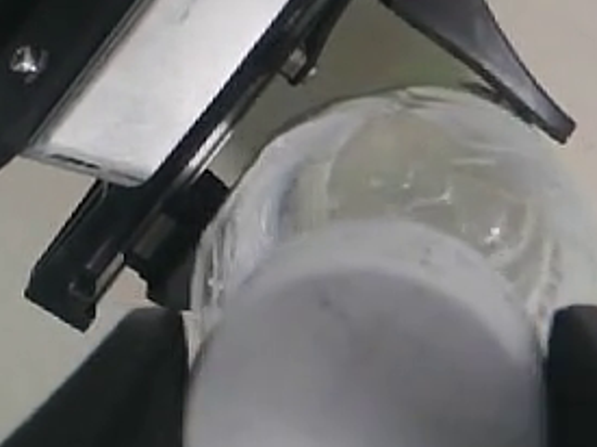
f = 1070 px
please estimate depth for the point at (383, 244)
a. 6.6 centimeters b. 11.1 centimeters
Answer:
b
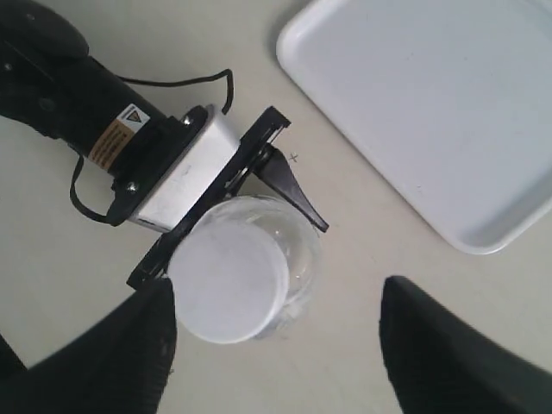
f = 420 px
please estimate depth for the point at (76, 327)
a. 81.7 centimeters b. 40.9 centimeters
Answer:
b
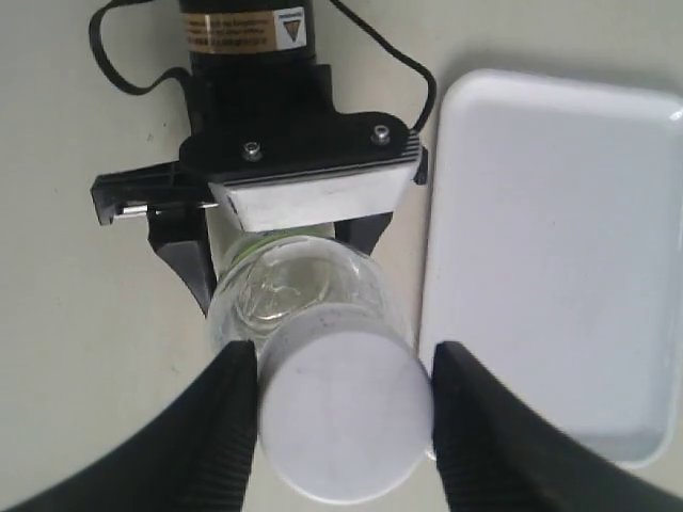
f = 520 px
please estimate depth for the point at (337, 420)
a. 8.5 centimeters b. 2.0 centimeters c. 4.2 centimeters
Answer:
a
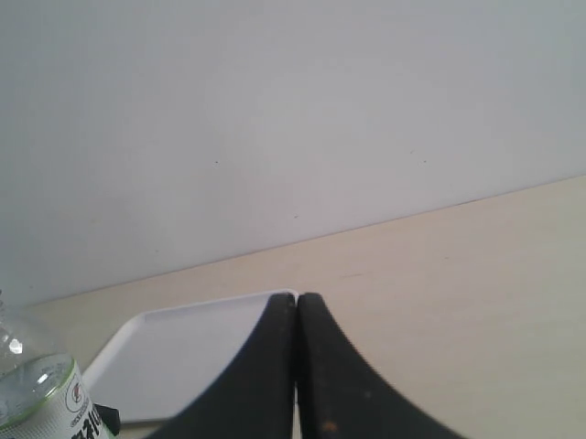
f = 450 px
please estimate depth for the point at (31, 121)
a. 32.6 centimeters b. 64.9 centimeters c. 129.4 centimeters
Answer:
b
